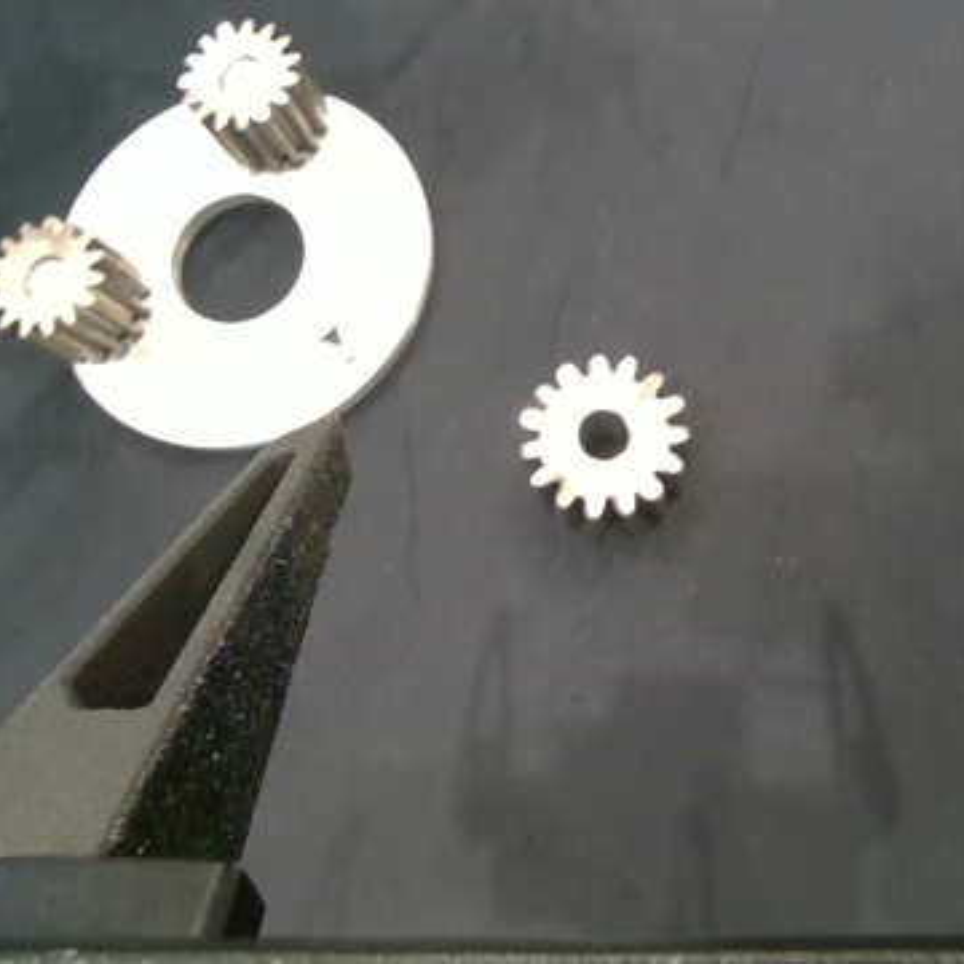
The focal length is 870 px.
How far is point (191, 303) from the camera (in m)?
0.314
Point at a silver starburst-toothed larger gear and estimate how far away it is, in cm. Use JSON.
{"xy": [606, 437], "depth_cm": 27.4}
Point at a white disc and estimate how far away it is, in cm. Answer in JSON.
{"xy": [212, 386], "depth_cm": 30.1}
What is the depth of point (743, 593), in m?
0.276
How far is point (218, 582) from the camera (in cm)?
9.7
